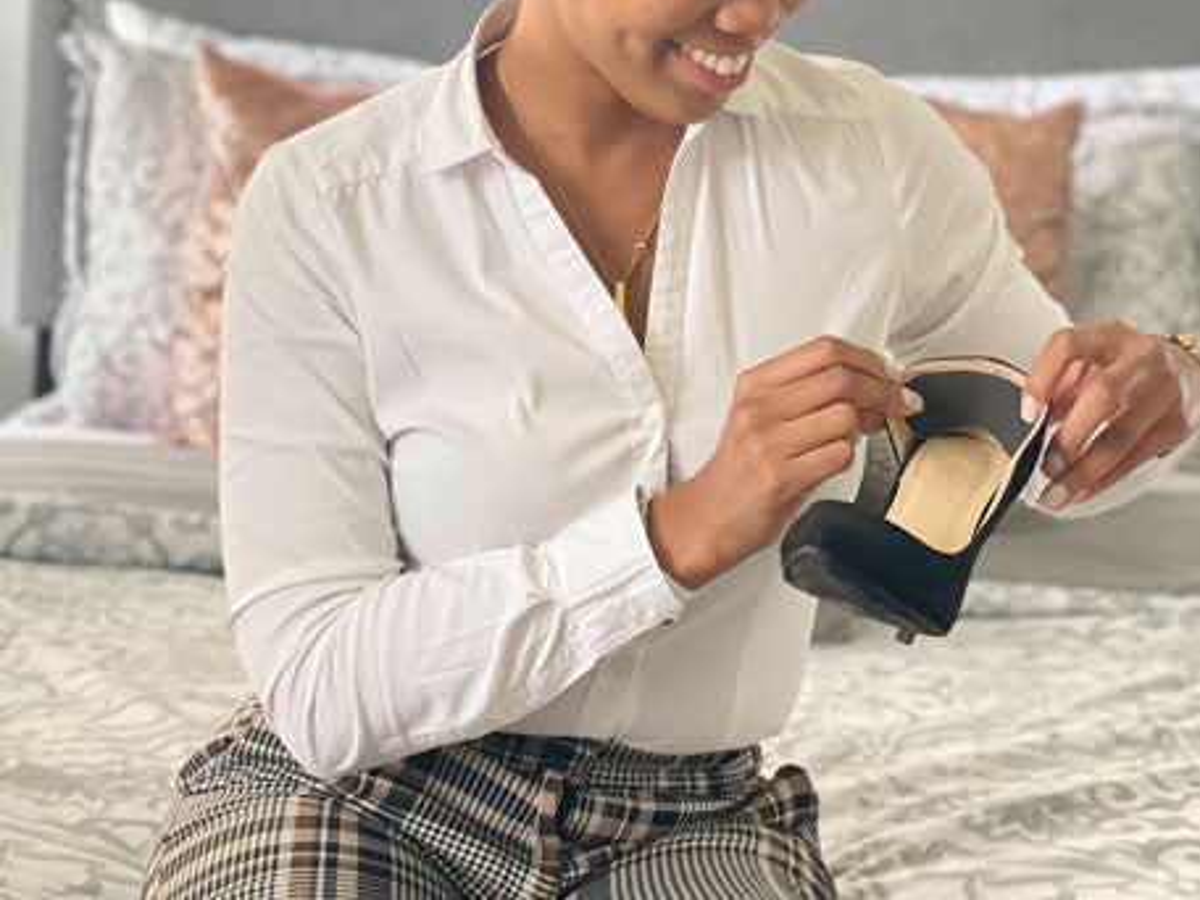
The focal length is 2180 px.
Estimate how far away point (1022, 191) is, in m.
2.707
